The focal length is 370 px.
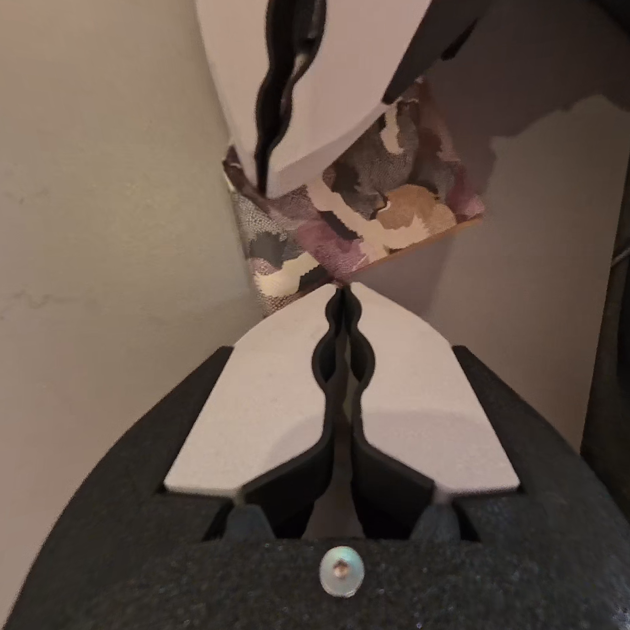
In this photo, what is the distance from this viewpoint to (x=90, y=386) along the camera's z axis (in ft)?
0.44

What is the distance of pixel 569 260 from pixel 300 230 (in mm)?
125

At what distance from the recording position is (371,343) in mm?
95

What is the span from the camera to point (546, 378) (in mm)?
155

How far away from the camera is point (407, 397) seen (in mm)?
79

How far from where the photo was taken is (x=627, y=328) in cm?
15.8

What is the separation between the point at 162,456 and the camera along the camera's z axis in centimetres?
7.1

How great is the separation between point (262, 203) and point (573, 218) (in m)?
0.14

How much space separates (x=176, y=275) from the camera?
0.14 meters

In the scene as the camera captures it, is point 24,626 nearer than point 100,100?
Yes

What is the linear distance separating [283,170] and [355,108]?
0.03m

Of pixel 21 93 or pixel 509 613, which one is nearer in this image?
pixel 509 613

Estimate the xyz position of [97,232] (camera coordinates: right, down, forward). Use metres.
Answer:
(-0.076, -0.029, 0.139)

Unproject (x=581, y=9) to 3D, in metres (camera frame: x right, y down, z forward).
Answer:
(0.134, -0.153, 0.172)

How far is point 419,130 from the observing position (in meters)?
0.16

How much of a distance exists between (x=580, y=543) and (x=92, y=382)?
0.14 meters

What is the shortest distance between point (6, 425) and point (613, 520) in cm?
16.6

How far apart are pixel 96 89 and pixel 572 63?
0.692 ft

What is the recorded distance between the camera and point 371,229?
5.95 inches

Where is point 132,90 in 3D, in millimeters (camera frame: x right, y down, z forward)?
(-67, -83, 144)

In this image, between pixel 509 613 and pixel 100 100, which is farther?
pixel 100 100
